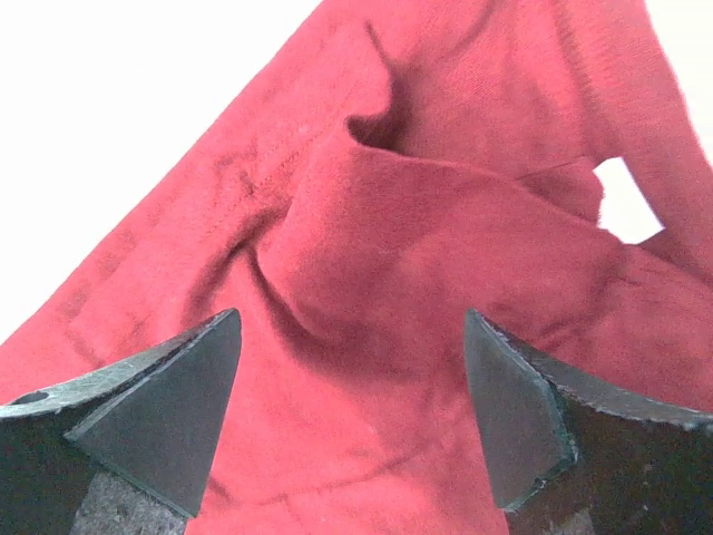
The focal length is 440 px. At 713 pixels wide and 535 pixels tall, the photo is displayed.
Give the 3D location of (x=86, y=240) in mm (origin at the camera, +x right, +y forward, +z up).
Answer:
(-124, 193, 11)

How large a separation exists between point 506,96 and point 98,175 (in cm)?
16.6

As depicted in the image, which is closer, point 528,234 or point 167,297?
point 528,234

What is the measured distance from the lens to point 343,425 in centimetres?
19.6

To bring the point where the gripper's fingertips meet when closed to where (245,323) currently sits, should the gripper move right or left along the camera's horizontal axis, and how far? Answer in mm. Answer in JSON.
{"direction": "left", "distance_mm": 47}

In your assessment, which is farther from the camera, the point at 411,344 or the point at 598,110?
the point at 411,344

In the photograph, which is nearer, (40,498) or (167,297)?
(40,498)

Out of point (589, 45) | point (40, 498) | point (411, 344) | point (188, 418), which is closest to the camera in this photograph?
point (40, 498)

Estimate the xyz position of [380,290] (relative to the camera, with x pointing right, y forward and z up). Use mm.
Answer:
(6, 175, -10)

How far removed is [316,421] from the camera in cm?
19.8

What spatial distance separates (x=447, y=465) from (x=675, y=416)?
14.8 centimetres

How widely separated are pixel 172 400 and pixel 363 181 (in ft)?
0.30

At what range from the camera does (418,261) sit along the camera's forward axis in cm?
17.0

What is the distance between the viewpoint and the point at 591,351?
0.17m

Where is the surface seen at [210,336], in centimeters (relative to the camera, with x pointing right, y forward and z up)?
(-4.3, 11.9, -1.9)

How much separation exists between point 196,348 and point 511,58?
0.13 metres

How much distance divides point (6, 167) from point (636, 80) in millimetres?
252

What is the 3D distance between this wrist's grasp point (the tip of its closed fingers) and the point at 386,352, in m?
0.04

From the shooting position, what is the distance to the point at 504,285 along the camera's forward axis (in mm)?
167

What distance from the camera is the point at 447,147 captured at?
156mm

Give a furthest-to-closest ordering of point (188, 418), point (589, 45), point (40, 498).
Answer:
point (589, 45)
point (188, 418)
point (40, 498)

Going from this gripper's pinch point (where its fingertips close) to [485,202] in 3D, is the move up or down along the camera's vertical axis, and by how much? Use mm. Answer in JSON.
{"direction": "up", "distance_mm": 41}

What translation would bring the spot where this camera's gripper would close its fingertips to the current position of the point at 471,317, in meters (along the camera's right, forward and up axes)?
(0.038, -0.012, 0.002)

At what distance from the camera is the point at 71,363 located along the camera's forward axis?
0.704 ft

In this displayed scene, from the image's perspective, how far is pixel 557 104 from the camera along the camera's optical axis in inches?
5.77

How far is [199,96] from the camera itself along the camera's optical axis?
0.17 metres

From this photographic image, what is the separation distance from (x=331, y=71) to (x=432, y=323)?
102mm
